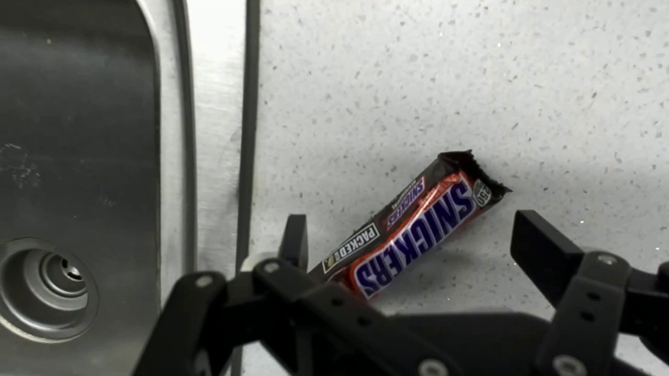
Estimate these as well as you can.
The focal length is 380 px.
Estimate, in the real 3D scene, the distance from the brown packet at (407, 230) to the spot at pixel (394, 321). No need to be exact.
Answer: Around 10 cm.
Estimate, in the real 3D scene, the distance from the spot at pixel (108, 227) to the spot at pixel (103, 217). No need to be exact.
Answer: Around 1 cm.
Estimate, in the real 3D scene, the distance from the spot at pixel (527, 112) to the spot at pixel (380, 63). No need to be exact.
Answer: Around 8 cm.
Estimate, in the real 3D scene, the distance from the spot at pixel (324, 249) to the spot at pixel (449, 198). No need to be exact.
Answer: Around 8 cm.
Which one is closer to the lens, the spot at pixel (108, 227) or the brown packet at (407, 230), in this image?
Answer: The brown packet at (407, 230), by the look of it.
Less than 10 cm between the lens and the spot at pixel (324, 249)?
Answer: no
